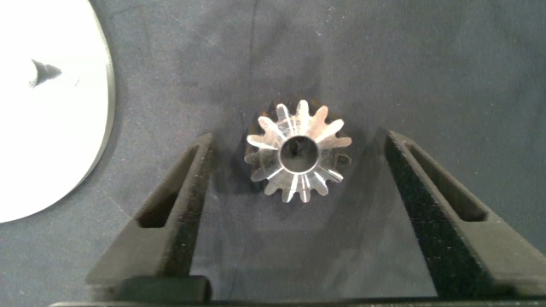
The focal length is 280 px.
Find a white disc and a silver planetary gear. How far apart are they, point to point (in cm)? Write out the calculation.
White disc: pixel (57, 92), depth ≈ 11.1 cm
Silver planetary gear: pixel (294, 158), depth ≈ 11.1 cm
Offset across the image ≈ 10.0 cm
Depth offset = 11.1 − 11.1 = 0.0 cm
Distance = √(offset across the image² + depth offset²) = √(10.0² + 0.0²) = 10.0 cm
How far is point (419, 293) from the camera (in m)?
0.17
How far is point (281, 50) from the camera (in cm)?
11.8
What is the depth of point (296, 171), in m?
0.11
